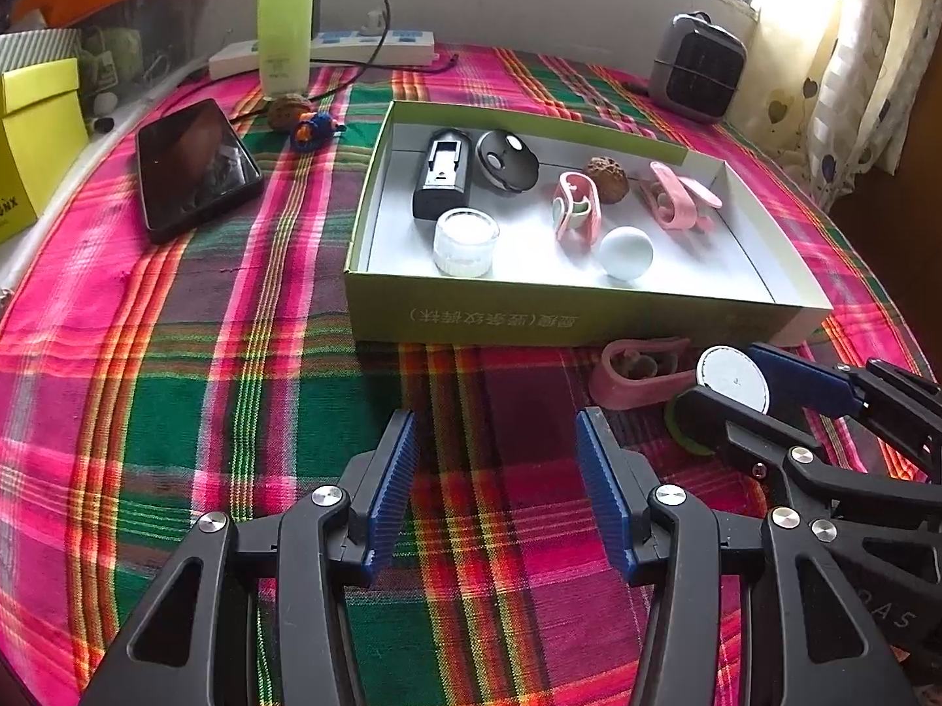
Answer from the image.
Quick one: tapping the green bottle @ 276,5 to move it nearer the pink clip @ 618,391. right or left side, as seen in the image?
Left.
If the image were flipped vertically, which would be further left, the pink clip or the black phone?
The black phone.
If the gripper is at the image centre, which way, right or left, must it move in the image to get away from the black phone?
Right.
